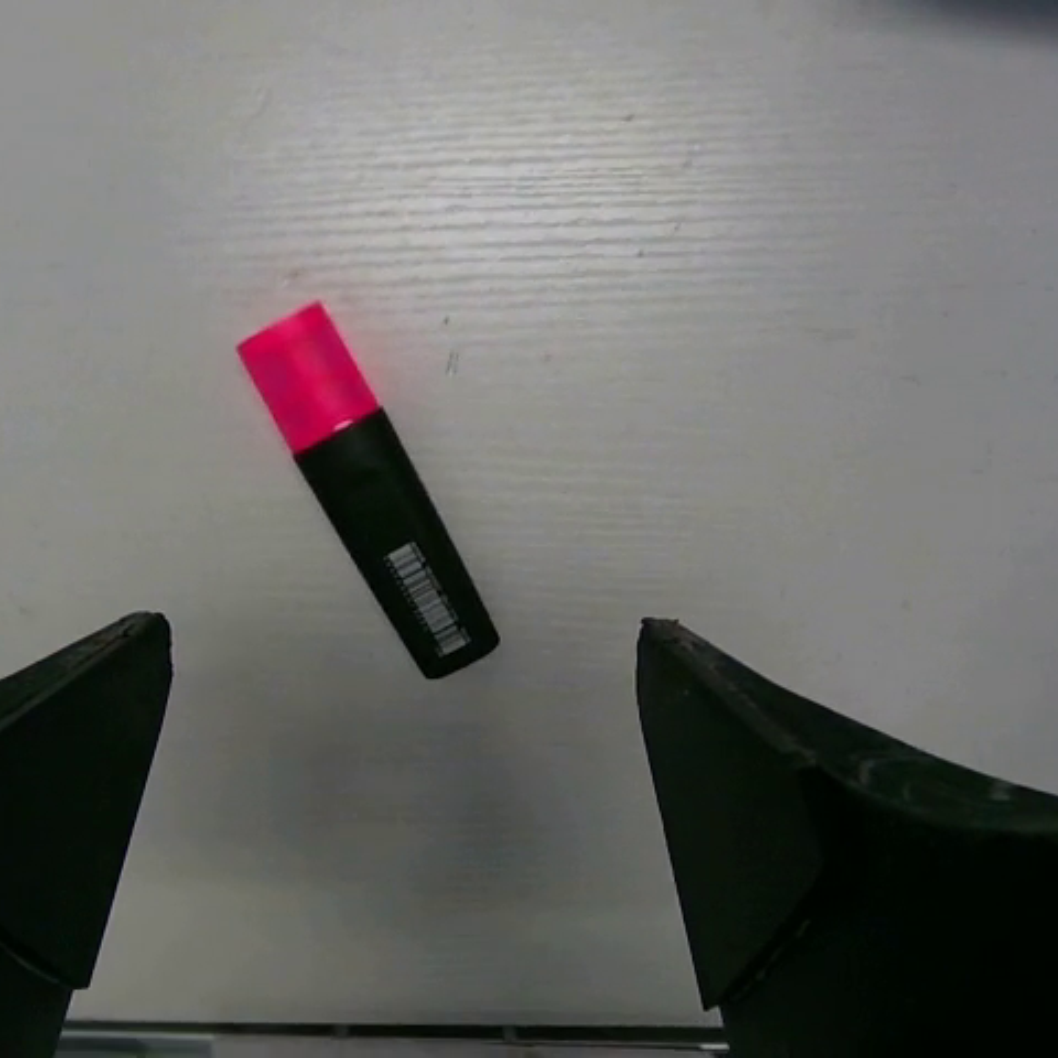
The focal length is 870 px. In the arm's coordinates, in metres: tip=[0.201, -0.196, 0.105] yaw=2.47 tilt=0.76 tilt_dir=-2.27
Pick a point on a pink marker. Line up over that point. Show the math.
Pink marker: at (366, 490)
Where the gripper would land: (405, 562)
Error right in the image ≈ -0.009 m
Error up in the image ≈ 0.020 m
Image right, in the arm's axes = (cos(yaw), sin(yaw)) = (cos(2.47), sin(2.47)) = (-0.783, 0.622)
Image up, in the arm's axes = (-sin(yaw), cos(yaw)) = (-0.622, -0.783)
Move = error right × image right + error up × image up = -0.009 × (-0.783, 0.622) + 0.020 × (-0.622, -0.783) = (-0.005, -0.021) m
New position = tip + move = (0.201, -0.196) + (-0.005, -0.021) = (0.196, -0.217) m
Distance to move = √((-0.005)² + (-0.021)²) = 0.022 m
Lined up before the move (within 0.02 m)? 0.022 ≥ 0.02, so no
